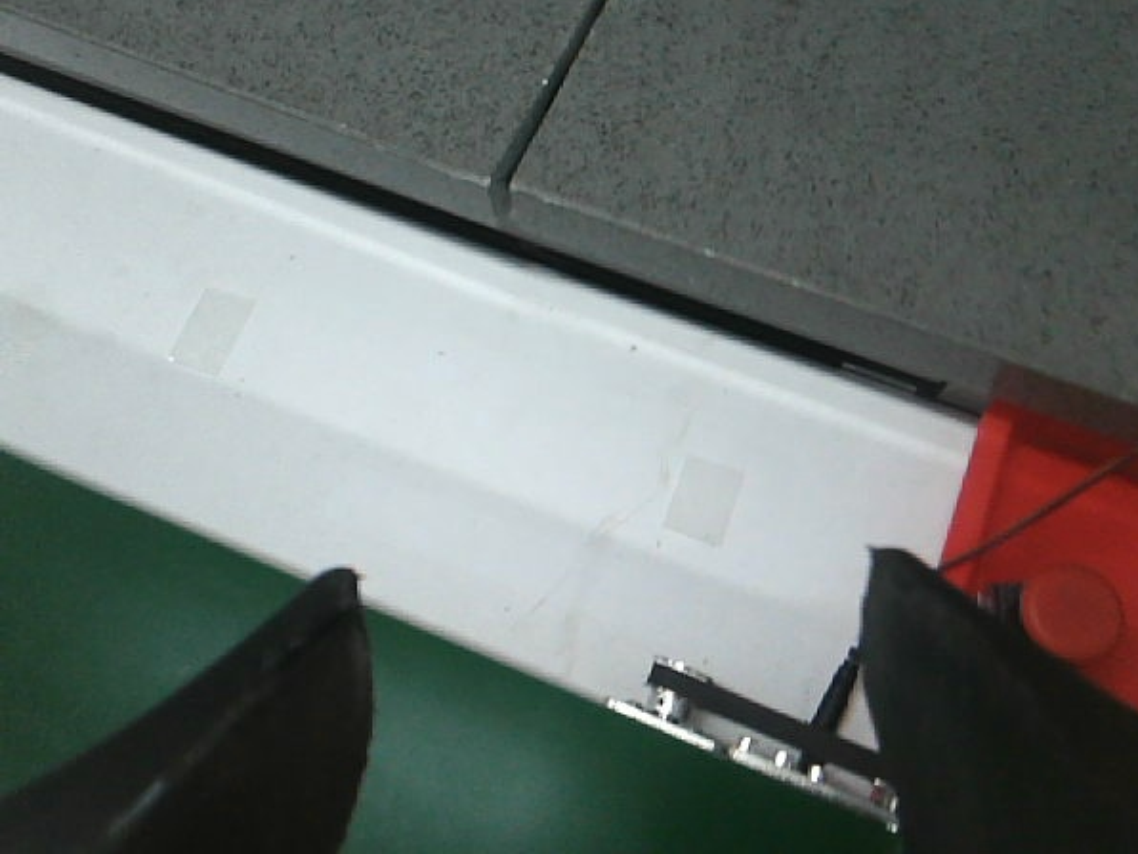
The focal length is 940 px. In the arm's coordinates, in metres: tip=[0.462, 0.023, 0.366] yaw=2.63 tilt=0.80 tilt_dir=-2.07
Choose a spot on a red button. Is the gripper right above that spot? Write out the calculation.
Red button: at (1072, 612)
Spot straight below the gripper: (636, 758)
Gap right in the image ≈ 0.170 m
Gap up in the image ≈ 0.049 m
Image right, in the arm's axes = (cos(yaw), sin(yaw)) = (cos(2.63), sin(2.63)) = (-0.872, 0.490)
Image up, in the arm's axes = (-sin(yaw), cos(yaw)) = (-0.490, -0.872)
Move = gap right * image right + gap up * image up = 0.170 * (-0.872, 0.490) + 0.049 * (-0.490, -0.872) = (-0.172, 0.041) m
Goal = tip + move = (0.462, 0.023) + (-0.172, 0.041) = (0.290, 0.064) m
Length of the move = sqrt((-0.172)^2 + 0.041^2) = 0.177 m
Lined up (within 0.02 m)? 0.177 >= 0.02, so no
